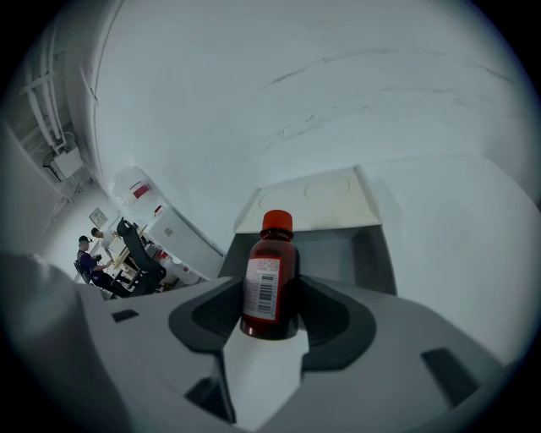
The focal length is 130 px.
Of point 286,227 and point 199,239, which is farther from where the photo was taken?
point 199,239

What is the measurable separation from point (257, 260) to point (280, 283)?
0.03 meters

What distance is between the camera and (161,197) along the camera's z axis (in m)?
0.75

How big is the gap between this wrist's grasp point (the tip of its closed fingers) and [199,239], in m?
1.06

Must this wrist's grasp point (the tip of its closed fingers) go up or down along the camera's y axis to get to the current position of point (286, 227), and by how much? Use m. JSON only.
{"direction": "up", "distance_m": 0.042}

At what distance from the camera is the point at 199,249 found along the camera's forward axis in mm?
971

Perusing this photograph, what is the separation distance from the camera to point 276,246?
10.7 centimetres

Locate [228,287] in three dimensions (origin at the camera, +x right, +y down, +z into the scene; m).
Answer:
(-0.031, 0.054, 0.084)

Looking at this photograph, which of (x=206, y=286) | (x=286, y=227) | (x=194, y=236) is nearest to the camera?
(x=206, y=286)

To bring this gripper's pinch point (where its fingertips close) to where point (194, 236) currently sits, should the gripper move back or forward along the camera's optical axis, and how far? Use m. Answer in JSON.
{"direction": "forward", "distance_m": 0.835}

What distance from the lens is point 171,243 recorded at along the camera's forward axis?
2.583 ft

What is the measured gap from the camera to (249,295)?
0.316ft

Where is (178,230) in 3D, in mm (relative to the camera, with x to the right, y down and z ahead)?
(-702, 117, 840)

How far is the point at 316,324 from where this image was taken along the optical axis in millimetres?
79

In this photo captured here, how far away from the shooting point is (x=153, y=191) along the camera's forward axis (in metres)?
0.70

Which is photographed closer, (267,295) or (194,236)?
(267,295)

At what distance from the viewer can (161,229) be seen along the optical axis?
74.2 cm

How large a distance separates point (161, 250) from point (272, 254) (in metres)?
1.34

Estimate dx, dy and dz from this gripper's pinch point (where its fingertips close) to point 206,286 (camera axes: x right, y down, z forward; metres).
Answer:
(-0.040, -0.002, -0.027)

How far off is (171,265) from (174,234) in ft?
1.51

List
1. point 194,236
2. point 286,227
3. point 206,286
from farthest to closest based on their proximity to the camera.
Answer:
1. point 194,236
2. point 286,227
3. point 206,286

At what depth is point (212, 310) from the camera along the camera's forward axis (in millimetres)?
66

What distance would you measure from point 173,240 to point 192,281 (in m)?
0.62

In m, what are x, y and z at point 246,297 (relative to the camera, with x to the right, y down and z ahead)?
(-0.021, 0.070, 0.097)

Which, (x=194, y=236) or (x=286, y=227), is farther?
(x=194, y=236)

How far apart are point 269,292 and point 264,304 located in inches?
0.49
